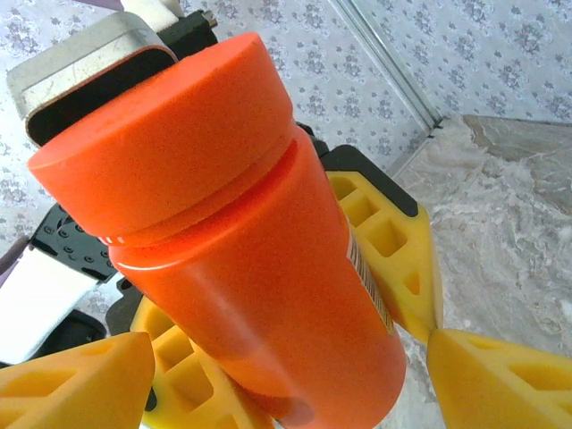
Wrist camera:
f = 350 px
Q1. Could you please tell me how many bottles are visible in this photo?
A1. There is one bottle visible.

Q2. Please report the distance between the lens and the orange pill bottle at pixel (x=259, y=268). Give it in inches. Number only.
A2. 2.5

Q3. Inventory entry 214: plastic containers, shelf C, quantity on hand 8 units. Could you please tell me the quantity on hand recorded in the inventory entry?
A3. The recorded quantity on hand is 8 units.

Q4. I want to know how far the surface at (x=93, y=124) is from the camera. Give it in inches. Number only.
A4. 2.5

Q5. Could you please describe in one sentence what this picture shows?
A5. An orange plastic bottle with a matching cap is held among yellow gripper fingers, with a floral-patterned surface and a grey marbled surface behind it.

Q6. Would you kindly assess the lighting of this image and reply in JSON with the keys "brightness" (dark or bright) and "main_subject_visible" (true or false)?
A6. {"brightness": "bright", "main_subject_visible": true}

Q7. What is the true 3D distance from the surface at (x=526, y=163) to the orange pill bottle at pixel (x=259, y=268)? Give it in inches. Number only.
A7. 25.0

